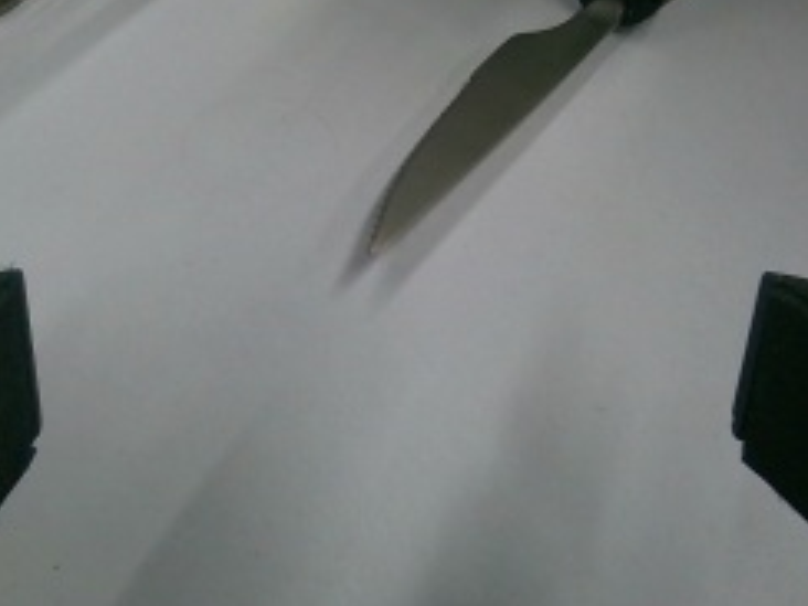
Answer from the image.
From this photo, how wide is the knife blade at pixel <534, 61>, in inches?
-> 0.7 in
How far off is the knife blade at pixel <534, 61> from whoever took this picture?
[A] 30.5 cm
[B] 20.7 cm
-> [B]
